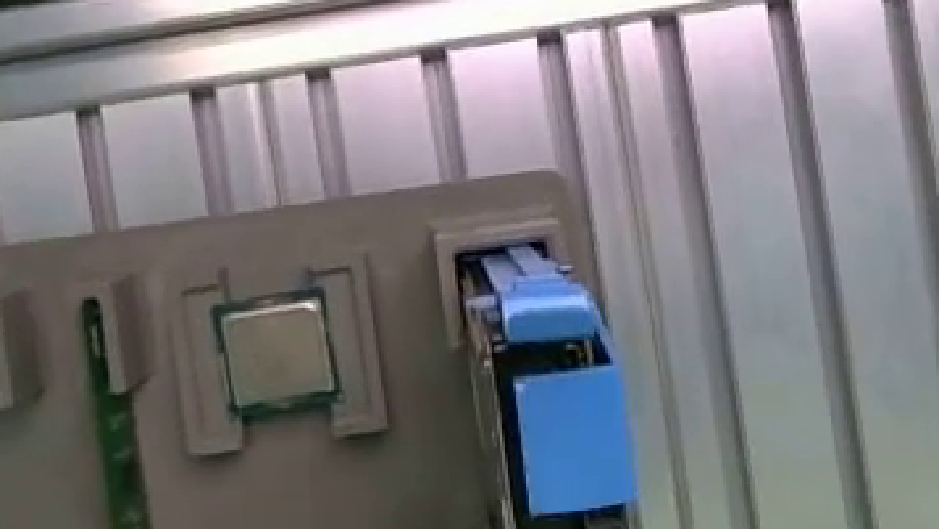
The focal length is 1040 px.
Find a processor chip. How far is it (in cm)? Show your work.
Pixel: (274, 343)
Opposite edges: (266, 299), (286, 408)
Span in pixels = sqrt((286 - 266)^2 + (408 - 299)^2) = 111 px
Real span ≈ 3.5 cm
Depth = focal length * real span / span in pixels = 1040 * 3.5 / 111 = 32.8 cm
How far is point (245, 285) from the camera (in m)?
0.341
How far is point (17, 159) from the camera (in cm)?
35.0
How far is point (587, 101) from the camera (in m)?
0.352
